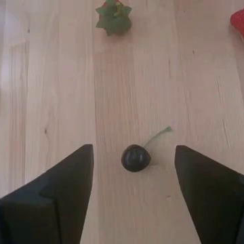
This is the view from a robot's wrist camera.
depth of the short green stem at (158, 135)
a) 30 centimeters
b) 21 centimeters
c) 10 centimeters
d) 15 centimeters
b)
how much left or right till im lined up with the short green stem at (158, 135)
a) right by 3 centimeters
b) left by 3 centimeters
a)
